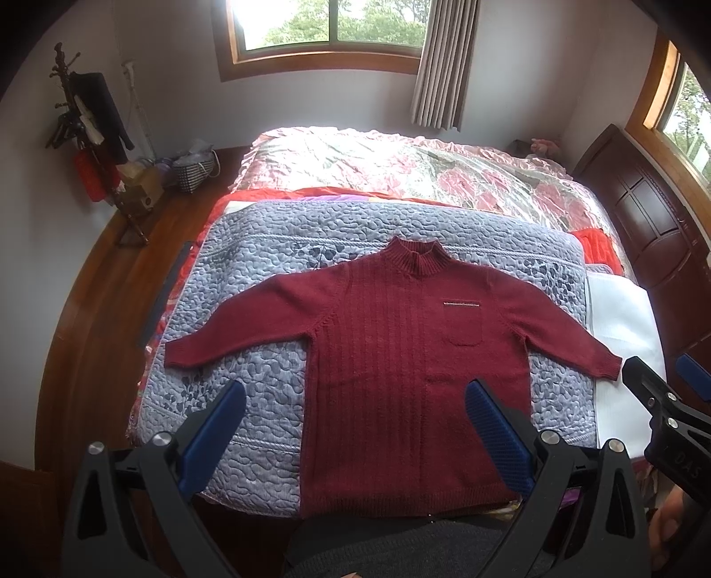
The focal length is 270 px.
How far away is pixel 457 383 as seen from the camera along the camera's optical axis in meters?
0.500

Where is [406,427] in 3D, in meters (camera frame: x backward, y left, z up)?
(-0.464, -0.095, -0.235)

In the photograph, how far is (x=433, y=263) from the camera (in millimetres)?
632

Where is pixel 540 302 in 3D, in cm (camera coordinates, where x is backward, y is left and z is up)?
(-57.1, -46.5, 0.0)

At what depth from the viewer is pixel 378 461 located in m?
0.438

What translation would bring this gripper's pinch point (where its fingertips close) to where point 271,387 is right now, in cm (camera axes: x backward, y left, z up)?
(-34.9, 15.9, -12.6)

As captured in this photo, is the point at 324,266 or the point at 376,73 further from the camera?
the point at 376,73

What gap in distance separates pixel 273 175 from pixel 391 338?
991 millimetres

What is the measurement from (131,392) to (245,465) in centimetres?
116.2

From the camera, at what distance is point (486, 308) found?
1.896 ft

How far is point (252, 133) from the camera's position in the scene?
5.868 feet

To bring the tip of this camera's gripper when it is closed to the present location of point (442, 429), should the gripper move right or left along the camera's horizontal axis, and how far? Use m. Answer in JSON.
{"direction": "right", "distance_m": 0.166}

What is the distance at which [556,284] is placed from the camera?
1.944ft

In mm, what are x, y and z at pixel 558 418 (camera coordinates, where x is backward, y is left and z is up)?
(-450, -462, -266)

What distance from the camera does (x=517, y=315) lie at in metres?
0.561

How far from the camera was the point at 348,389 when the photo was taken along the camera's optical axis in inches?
19.49

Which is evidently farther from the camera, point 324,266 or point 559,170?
point 559,170

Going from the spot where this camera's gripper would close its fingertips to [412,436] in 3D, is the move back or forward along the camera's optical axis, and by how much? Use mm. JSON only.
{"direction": "forward", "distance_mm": 328}

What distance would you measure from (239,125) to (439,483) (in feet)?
8.044

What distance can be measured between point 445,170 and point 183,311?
4.201 ft

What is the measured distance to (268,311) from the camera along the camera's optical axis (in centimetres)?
56.5

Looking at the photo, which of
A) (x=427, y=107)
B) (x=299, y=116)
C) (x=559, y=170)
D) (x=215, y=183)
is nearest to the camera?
(x=559, y=170)

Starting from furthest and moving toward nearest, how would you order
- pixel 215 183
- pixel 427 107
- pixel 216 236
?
1. pixel 215 183
2. pixel 427 107
3. pixel 216 236

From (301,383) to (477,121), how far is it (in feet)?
6.725

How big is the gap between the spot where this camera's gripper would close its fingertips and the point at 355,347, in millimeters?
411

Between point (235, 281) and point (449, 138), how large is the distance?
188.4cm

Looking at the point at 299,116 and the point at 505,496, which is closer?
the point at 505,496
